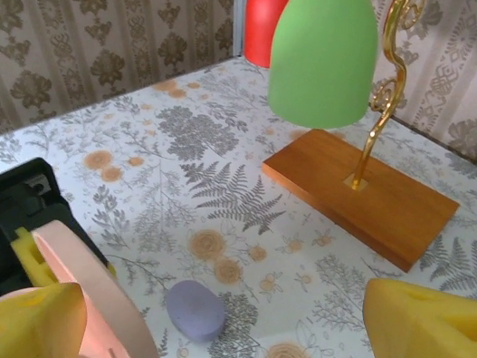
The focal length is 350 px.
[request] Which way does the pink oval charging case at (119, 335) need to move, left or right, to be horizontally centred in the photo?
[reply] Right.
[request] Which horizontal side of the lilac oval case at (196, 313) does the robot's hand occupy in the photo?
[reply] Right.
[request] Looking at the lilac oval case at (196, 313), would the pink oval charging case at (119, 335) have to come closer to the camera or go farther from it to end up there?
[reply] Farther.
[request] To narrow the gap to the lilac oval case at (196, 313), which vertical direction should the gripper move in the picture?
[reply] Down.
